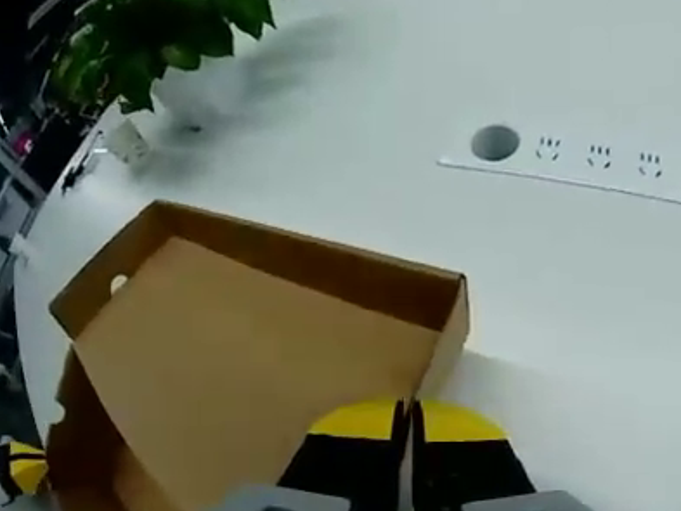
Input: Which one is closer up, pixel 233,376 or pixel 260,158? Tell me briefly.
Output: Pixel 233,376, by the look of it.
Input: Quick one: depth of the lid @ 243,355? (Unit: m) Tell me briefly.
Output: It's roughly 0.200 metres from the lens.
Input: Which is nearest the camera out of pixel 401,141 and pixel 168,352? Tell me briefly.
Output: Looks like pixel 168,352.
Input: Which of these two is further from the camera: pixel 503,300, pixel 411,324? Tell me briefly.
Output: I'd go with pixel 503,300.
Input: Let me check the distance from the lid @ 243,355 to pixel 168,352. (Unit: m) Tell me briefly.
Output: Around 0.061 metres, point to point.
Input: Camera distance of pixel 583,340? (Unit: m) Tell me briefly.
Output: Around 0.174 metres.
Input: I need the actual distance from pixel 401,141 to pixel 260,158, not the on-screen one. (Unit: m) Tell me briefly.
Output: ~0.175 metres
